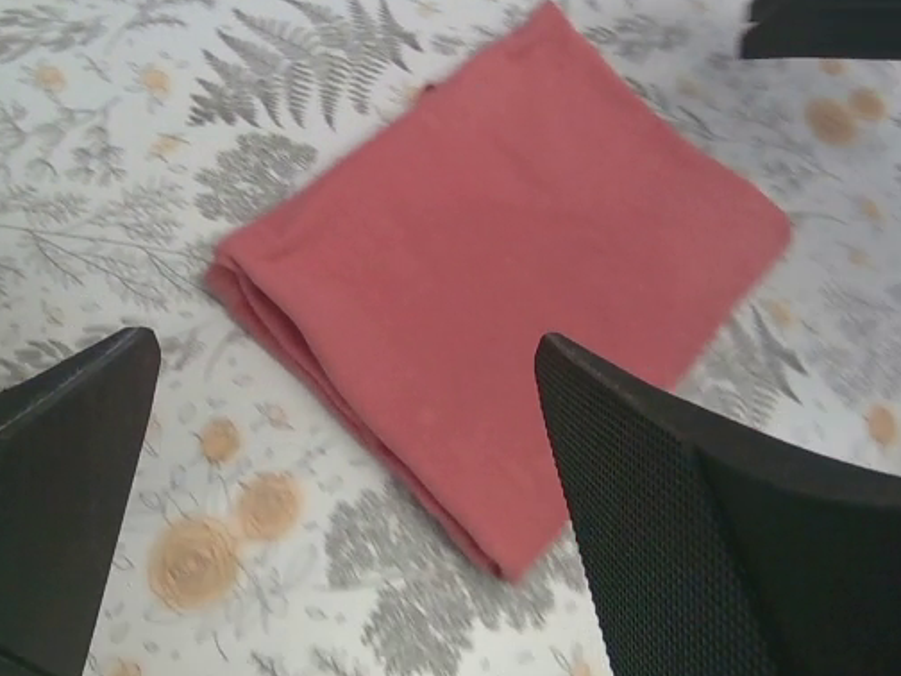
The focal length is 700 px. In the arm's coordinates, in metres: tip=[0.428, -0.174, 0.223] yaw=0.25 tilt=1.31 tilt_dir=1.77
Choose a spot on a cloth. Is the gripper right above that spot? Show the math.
Cloth: pixel (530, 206)
Where the gripper would land: (269, 476)
Gap right in the picture ~ 0.142 m
Gap up in the picture ~ 0.153 m
Picture right, in the arm's axes = (cos(yaw), sin(yaw)) = (cos(0.25), sin(0.25)) = (0.969, 0.247)
Picture up, in the arm's axes = (-sin(yaw), cos(yaw)) = (-0.247, 0.969)
Move = gap right * picture right + gap up * picture up = 0.142 * (0.969, 0.247) + 0.153 * (-0.247, 0.969) = (0.100, 0.183) m
New position = tip + move = (0.428, -0.174) + (0.100, 0.183) = (0.528, 0.009) m
Distance to move = sqrt(0.100**2 + 0.183**2) = 0.209 m
Lined up (within 0.02 m)? 0.209 >= 0.02, so no
